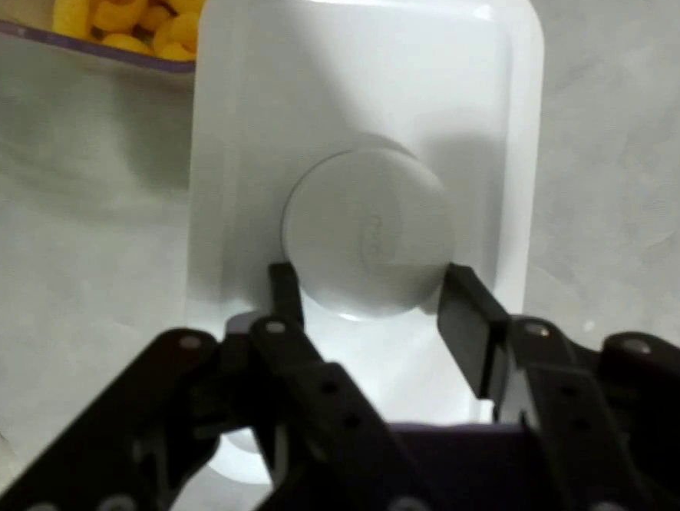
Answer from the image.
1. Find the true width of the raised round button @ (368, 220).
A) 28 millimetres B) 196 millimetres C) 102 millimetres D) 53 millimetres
D) 53 millimetres
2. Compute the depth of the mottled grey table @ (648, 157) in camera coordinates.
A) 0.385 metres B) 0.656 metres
A) 0.385 metres
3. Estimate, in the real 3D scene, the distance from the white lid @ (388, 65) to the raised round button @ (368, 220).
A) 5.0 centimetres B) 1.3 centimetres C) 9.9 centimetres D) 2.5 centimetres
A) 5.0 centimetres
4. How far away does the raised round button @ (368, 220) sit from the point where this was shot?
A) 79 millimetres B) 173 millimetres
B) 173 millimetres
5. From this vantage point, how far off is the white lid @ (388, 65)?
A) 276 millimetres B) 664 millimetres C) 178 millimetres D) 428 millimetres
C) 178 millimetres
